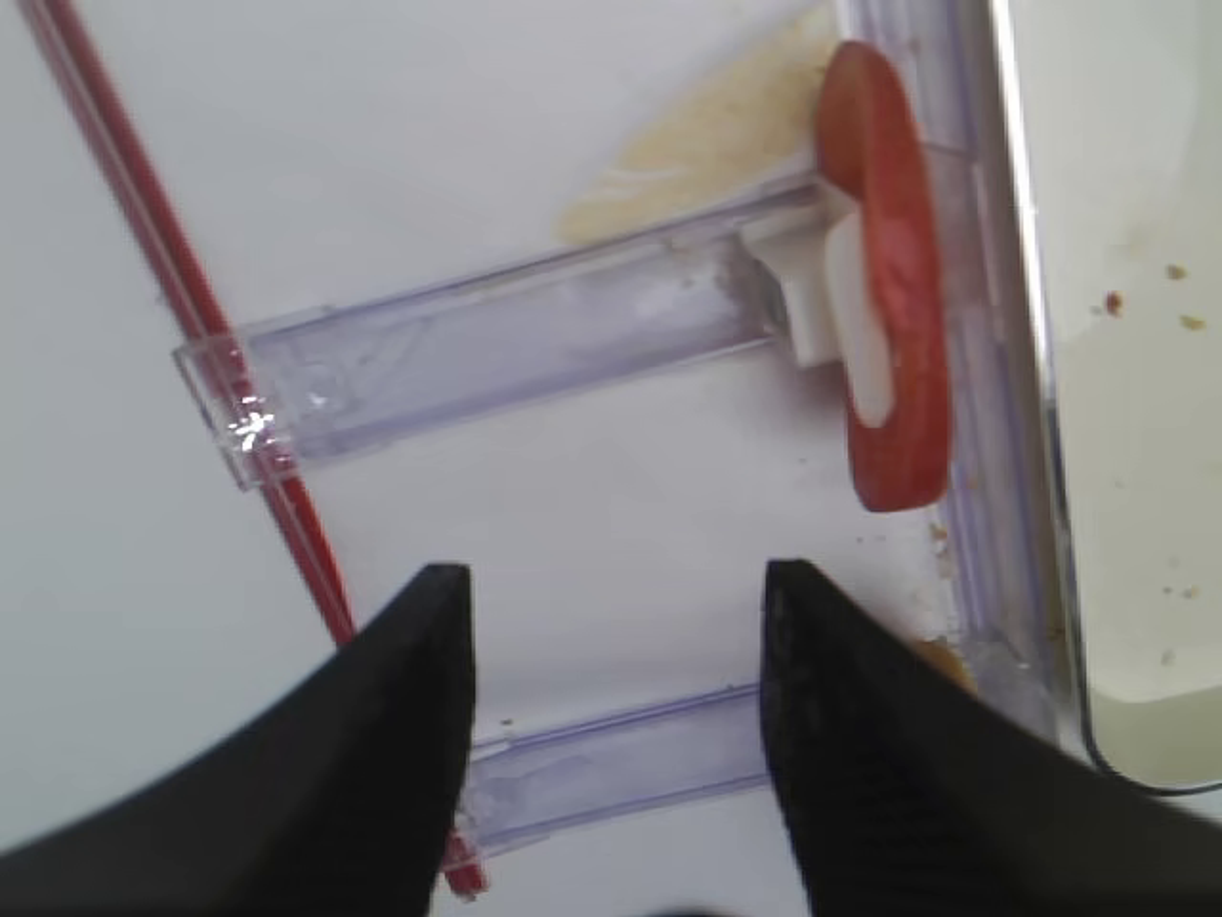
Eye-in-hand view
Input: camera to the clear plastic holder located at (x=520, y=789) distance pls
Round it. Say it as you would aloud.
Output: Twenty-eight centimetres.
